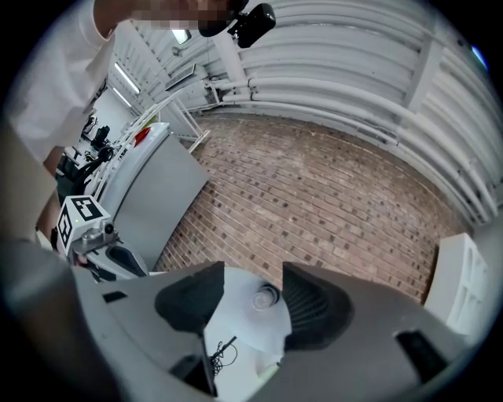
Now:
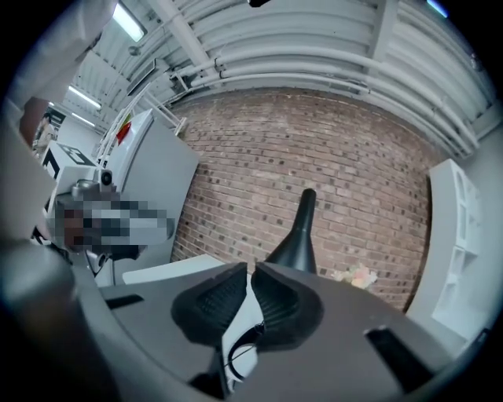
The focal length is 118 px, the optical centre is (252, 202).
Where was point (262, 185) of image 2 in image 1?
[259, 223]
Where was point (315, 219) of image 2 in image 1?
hidden
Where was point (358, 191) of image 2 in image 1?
[357, 255]
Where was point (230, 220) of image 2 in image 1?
[220, 247]
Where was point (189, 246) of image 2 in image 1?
[176, 257]
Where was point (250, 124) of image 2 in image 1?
[266, 155]
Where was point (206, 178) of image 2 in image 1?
[210, 198]
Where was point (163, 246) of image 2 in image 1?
[153, 250]
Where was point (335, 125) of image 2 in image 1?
[352, 175]
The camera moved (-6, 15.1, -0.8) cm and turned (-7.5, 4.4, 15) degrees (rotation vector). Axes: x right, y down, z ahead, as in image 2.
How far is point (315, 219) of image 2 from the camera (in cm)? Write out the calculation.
Same point in image 1: hidden, so can't triangulate
Estimated depth ≈ 69.7 cm
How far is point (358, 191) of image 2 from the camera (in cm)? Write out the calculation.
Same point in image 1: (357, 255)
Lens distortion: too large to triangulate
Estimated depth ≈ 64.3 cm
